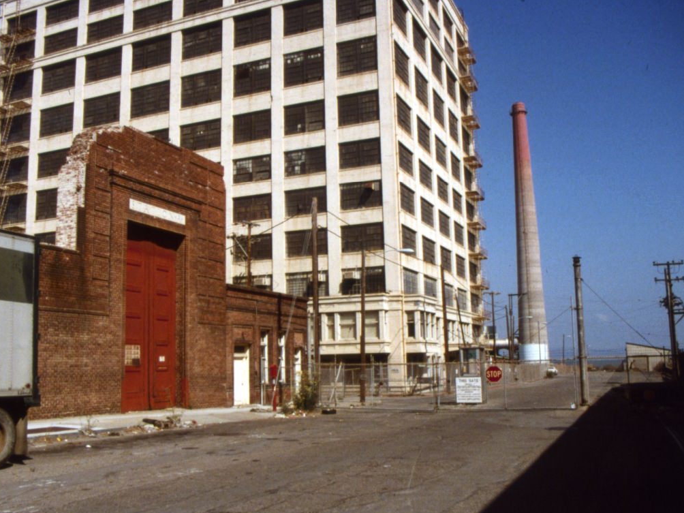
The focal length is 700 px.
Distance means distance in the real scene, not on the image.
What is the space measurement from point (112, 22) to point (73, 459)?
58.2 metres

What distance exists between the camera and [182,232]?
27094 mm

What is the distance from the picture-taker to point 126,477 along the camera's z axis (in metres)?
10.9

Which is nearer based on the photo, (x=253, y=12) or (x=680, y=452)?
(x=680, y=452)

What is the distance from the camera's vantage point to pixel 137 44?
62.0 metres

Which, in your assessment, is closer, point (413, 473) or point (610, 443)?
point (413, 473)

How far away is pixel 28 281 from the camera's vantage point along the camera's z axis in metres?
13.4

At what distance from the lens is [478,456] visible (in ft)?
43.3

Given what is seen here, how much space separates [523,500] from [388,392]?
38628 mm

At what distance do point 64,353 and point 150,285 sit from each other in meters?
5.17

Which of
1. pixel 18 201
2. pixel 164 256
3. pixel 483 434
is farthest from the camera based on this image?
pixel 18 201

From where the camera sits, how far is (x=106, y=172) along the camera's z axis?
23711mm

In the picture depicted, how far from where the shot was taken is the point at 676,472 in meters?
10.7

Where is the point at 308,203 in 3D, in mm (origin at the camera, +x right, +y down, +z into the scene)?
(-2544, -4094, 54419)

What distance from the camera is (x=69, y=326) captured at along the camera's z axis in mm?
21347

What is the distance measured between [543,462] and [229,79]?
51090 millimetres

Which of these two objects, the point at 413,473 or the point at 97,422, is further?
the point at 97,422

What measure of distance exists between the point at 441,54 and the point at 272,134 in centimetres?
2064

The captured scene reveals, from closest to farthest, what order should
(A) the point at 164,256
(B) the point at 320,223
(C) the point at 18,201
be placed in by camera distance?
(A) the point at 164,256 < (B) the point at 320,223 < (C) the point at 18,201

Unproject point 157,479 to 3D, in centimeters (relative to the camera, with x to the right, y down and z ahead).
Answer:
(-281, 338, 1071)

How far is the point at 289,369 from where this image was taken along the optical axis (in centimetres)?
3371

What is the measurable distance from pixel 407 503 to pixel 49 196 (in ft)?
197

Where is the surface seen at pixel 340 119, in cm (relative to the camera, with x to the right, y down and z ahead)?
(-8, -1054, 5438)
